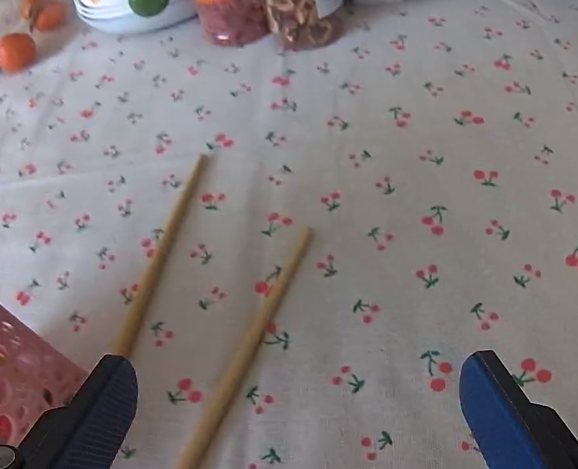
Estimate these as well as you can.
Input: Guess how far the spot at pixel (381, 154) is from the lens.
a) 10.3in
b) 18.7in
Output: a) 10.3in
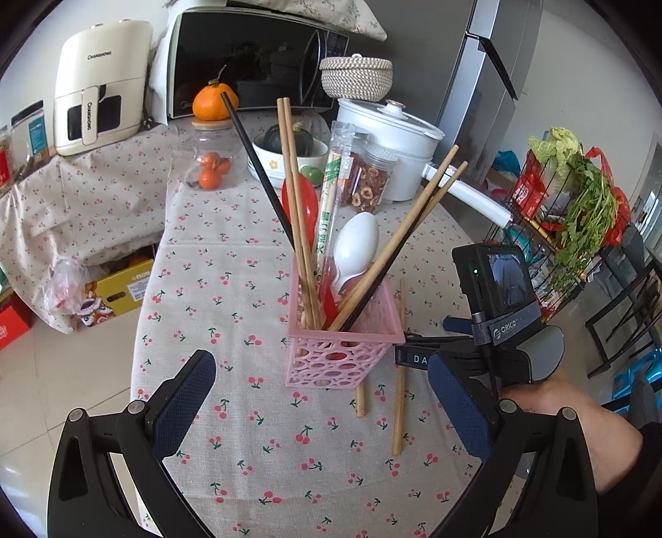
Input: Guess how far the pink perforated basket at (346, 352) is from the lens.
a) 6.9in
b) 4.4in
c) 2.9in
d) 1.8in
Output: a) 6.9in
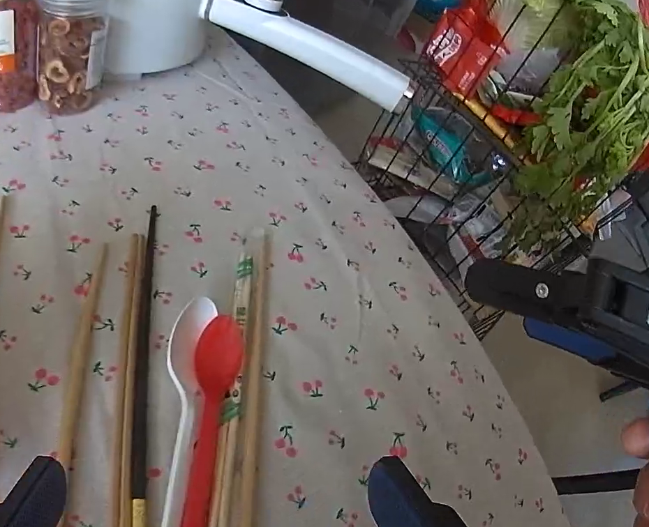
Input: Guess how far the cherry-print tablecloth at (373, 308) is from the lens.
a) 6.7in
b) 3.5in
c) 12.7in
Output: c) 12.7in
